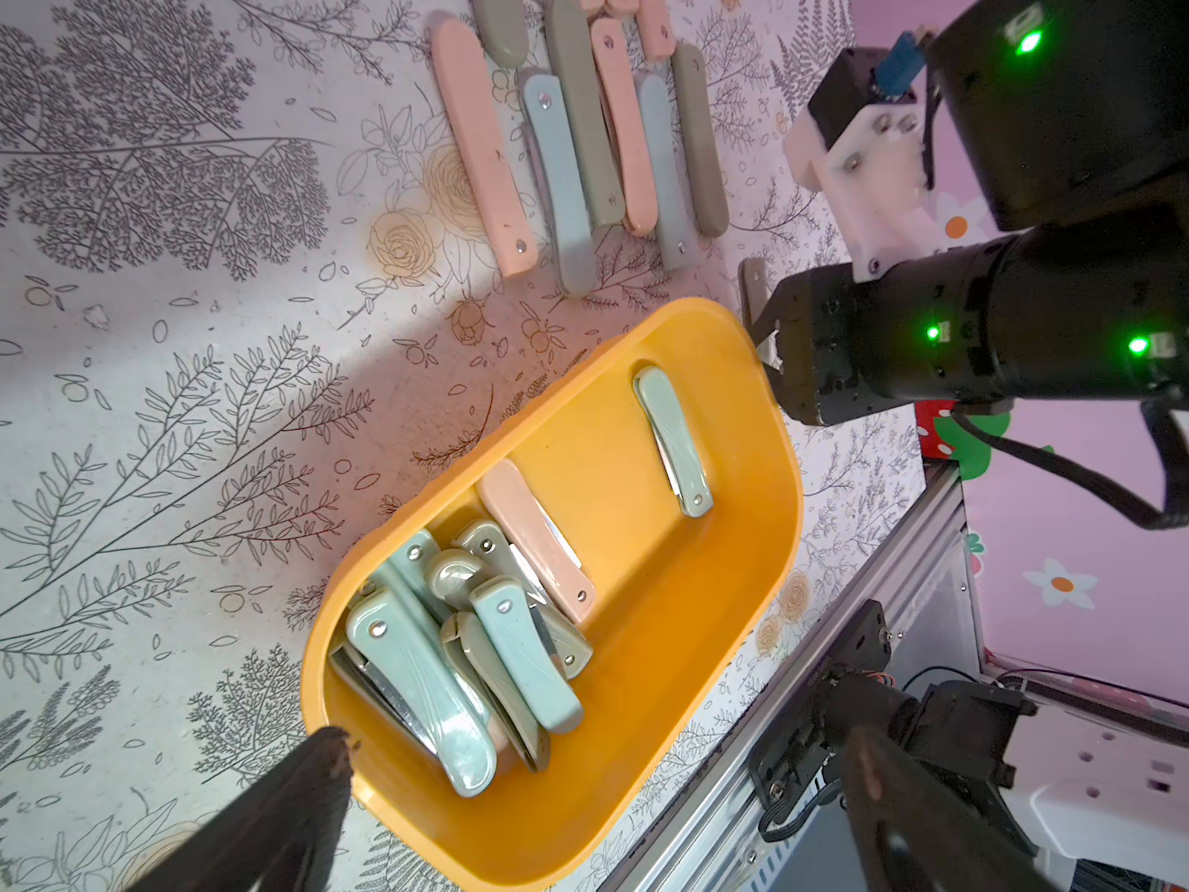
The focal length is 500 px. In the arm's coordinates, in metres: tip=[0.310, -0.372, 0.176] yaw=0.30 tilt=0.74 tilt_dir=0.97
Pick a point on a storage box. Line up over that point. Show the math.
Storage box: at (688, 577)
Going straight down, the gripper lands at: (411, 579)
Offset right in the picture ≈ 0.166 m
Offset up in the picture ≈ -0.025 m
Picture right, in the arm's axes = (cos(yaw), sin(yaw)) = (cos(0.30), sin(0.30)) = (0.955, 0.296)
Picture up, in the arm's axes = (-sin(yaw), cos(yaw)) = (-0.296, 0.955)
Move = offset right × picture right + offset up × picture up = 0.166 × (0.955, 0.296) + (-0.025) × (-0.296, 0.955) = (0.166, 0.025) m
New position = tip + move = (0.310, -0.372) + (0.166, 0.025) = (0.476, -0.347) m
Distance to move = √(0.166² + 0.025²) = 0.168 m
Already lined up (within 0.02 m)? 0.168 ≥ 0.02, so no
